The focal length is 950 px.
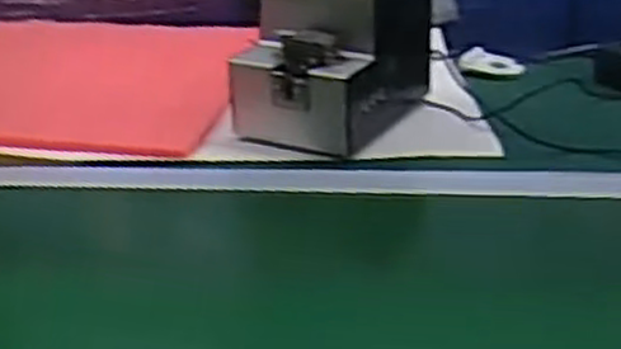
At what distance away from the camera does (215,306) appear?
1248mm

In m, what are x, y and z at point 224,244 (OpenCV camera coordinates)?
(-0.114, 0.092, 1.253)

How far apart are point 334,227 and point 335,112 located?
41.9 centimetres

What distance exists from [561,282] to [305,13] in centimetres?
52.6

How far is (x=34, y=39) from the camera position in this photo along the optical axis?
1.165 m

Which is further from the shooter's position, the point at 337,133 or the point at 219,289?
the point at 219,289

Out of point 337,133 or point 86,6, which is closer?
point 337,133

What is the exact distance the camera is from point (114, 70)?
116.8 centimetres

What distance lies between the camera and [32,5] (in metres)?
1.256

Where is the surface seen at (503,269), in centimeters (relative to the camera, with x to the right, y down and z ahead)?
(24.0, 11.8, 118.0)

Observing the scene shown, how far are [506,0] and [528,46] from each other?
66 mm

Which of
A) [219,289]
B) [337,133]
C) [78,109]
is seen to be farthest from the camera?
[219,289]

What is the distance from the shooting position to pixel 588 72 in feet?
3.500

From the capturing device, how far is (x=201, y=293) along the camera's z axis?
124.9 cm

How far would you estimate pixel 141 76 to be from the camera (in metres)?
1.170

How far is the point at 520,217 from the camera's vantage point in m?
1.177

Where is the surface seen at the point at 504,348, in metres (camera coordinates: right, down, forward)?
(0.240, 0.215, 1.176)

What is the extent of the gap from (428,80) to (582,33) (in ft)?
1.099

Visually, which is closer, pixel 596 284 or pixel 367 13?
pixel 367 13

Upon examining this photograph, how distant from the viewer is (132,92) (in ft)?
3.789

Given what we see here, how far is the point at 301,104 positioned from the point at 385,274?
43.1 cm

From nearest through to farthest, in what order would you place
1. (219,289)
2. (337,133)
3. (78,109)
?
(337,133)
(78,109)
(219,289)

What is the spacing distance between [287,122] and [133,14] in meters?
0.485
